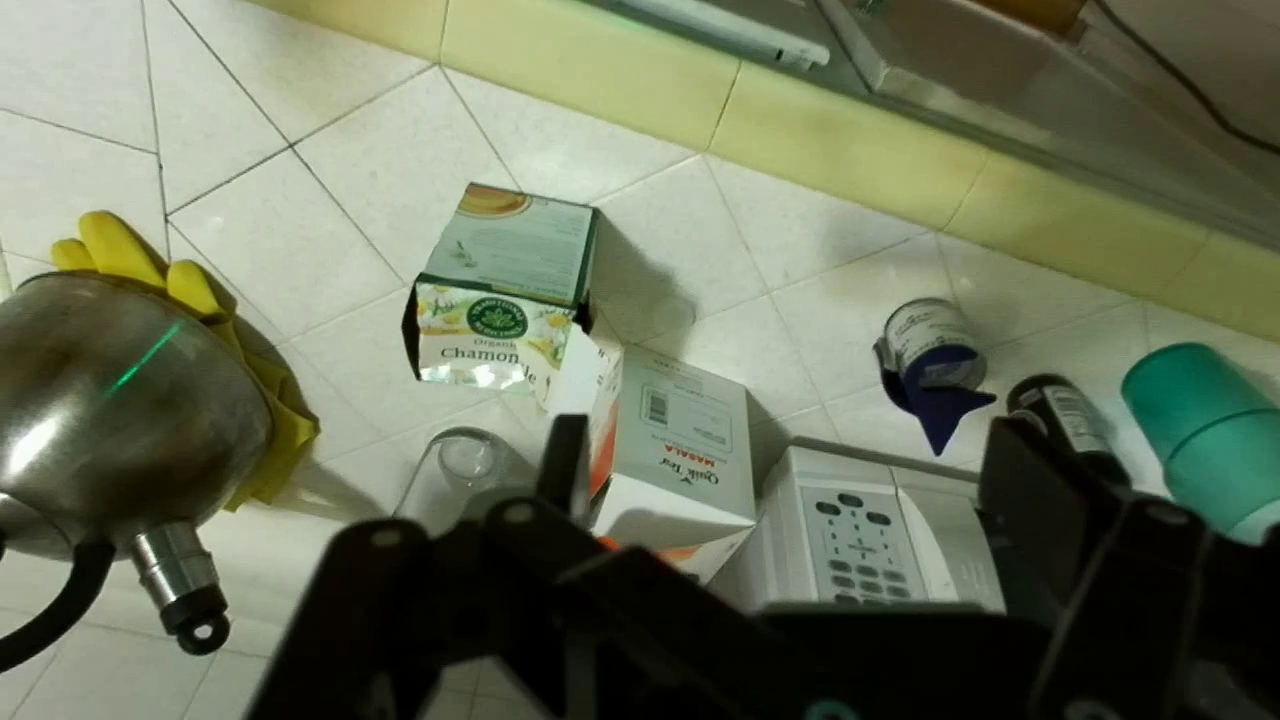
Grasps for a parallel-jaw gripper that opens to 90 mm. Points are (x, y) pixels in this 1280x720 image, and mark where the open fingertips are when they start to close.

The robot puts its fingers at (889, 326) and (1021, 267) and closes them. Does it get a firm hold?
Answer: No

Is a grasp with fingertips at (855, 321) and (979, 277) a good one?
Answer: No

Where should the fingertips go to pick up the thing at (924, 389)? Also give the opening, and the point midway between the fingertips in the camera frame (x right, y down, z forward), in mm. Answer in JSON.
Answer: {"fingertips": [[877, 395], [995, 336]], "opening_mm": 83, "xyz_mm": [190, 3, 484]}

